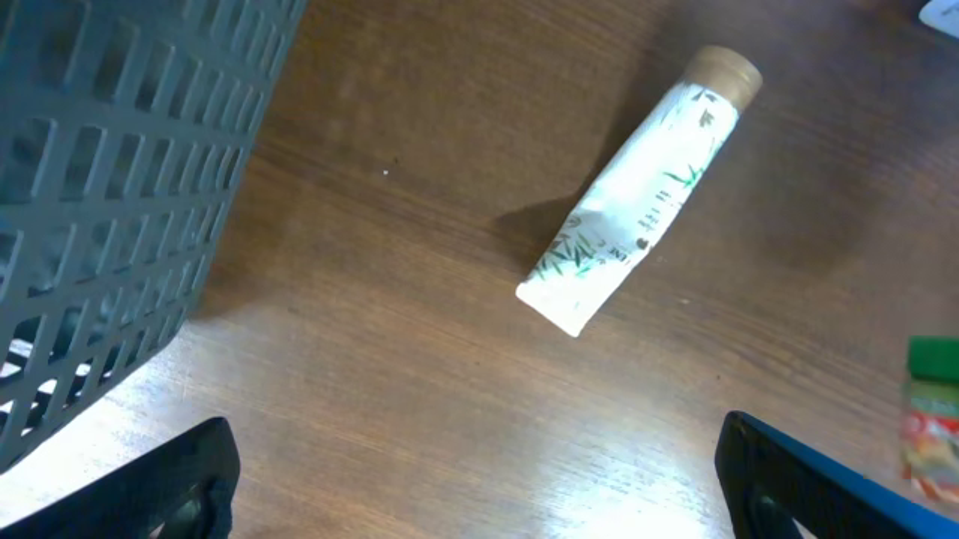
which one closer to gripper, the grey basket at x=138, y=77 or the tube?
grey basket
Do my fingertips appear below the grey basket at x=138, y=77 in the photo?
Yes
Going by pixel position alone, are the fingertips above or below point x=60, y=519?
Above
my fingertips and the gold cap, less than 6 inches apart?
No
